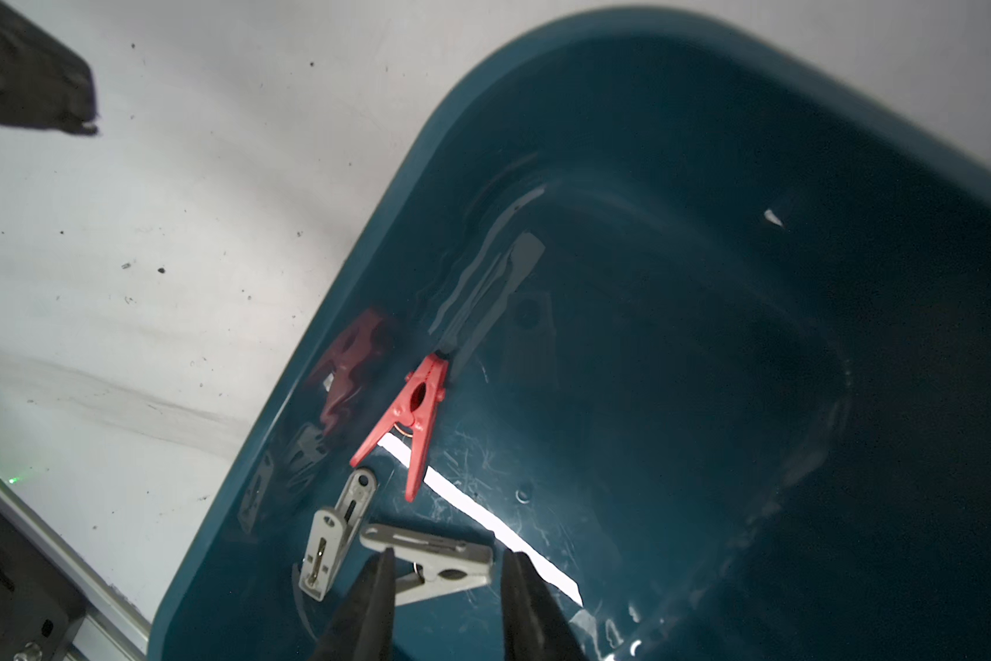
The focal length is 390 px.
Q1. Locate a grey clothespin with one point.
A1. (435, 546)

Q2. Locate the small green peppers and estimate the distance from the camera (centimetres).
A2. I can't see the small green peppers here.

